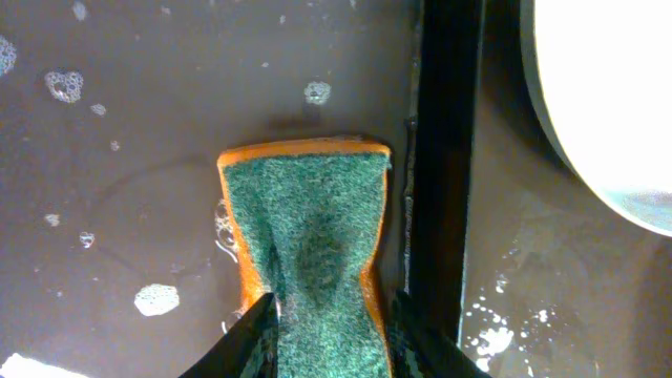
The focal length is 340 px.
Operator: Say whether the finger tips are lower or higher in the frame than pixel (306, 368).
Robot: The finger tips are higher in the frame.
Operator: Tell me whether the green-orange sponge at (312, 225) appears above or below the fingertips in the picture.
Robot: In the picture, the green-orange sponge at (312, 225) is above the fingertips.
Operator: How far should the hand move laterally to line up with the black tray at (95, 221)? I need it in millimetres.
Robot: About 85mm to the left, I think.
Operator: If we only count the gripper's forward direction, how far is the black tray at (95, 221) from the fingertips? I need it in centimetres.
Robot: 3.1cm from the fingertips.
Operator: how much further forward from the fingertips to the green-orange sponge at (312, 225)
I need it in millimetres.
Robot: The green-orange sponge at (312, 225): 30mm.
